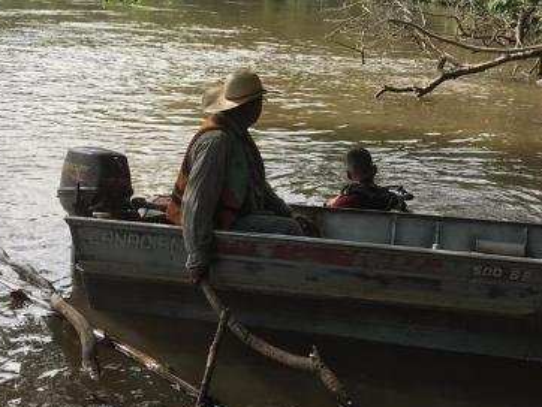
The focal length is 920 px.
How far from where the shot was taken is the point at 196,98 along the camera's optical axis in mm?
15076

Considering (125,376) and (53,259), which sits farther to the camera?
(53,259)

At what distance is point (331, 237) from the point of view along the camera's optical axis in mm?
7010

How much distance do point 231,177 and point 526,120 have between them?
31.7 ft

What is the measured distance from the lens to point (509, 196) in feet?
32.2

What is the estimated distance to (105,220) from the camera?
606 cm

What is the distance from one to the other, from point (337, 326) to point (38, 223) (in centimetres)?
362

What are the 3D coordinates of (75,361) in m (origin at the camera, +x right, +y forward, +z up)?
(-1.16, 5.82, -0.94)

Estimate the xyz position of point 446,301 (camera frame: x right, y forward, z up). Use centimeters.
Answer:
(107, 558, -59)

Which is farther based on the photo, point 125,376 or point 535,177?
point 535,177

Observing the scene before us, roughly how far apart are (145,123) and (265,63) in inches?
292

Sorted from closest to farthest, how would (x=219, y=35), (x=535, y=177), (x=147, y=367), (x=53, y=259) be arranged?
(x=147, y=367), (x=53, y=259), (x=535, y=177), (x=219, y=35)

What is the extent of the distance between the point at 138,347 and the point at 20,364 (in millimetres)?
709

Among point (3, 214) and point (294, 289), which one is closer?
point (294, 289)

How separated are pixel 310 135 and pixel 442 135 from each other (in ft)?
6.37

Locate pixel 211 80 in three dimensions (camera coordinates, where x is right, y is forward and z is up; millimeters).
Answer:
(-1092, 17153, 2296)

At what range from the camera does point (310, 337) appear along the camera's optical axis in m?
6.00

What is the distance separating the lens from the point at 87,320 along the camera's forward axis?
6129mm

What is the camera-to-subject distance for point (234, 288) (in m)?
5.86

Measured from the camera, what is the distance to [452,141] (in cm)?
1259

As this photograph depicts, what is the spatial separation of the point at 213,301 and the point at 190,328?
875 millimetres

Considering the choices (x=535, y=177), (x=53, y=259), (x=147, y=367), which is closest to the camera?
(x=147, y=367)

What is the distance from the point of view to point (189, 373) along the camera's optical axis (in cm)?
576
